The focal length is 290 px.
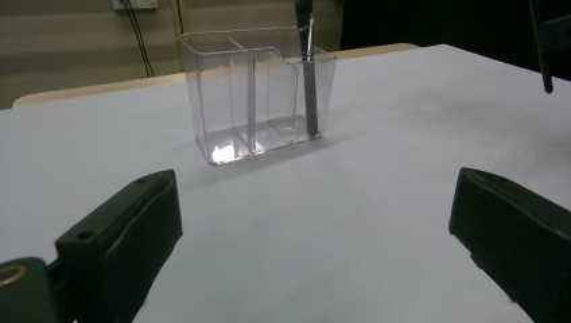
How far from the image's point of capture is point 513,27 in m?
0.958

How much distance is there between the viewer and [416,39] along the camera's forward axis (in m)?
1.328

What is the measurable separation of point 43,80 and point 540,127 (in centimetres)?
155.2

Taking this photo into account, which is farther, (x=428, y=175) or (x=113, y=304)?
(x=428, y=175)

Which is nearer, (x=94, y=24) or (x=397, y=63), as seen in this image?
(x=397, y=63)

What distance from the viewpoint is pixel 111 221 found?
0.064 meters

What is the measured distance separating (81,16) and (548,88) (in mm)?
1448

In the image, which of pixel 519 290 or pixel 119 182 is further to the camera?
pixel 119 182

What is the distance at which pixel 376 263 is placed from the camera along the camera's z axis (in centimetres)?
19.4

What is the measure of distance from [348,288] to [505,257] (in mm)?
123

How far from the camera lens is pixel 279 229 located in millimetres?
212

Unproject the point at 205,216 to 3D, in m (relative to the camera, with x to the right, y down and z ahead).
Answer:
(-0.060, 0.041, 0.219)

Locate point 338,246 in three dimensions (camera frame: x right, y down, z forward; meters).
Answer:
(0.037, 0.059, 0.203)

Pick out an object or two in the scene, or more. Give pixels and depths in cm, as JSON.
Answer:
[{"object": "organizer", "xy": [256, 94], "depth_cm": 24.4}]

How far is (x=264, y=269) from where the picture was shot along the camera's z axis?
0.186m

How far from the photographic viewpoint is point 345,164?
0.916ft

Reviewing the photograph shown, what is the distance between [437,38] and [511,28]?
296 millimetres

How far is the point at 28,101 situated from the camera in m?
0.410
